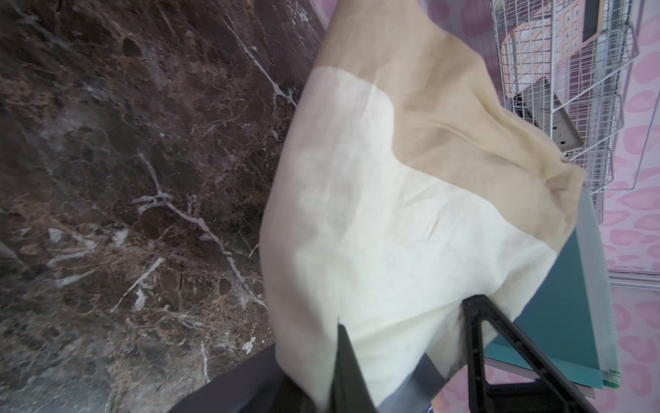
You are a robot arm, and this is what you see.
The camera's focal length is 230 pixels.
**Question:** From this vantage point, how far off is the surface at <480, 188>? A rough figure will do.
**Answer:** ~0.15 meters

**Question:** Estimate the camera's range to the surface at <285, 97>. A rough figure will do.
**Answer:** ~0.37 meters

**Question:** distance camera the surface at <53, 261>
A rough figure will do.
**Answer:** ~0.18 meters

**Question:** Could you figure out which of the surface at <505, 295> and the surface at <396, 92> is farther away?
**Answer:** the surface at <505, 295>

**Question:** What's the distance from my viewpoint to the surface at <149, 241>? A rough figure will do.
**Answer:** ~0.23 meters

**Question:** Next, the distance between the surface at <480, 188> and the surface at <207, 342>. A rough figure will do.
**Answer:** ~0.30 meters

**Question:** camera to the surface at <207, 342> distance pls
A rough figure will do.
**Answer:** ~0.26 meters

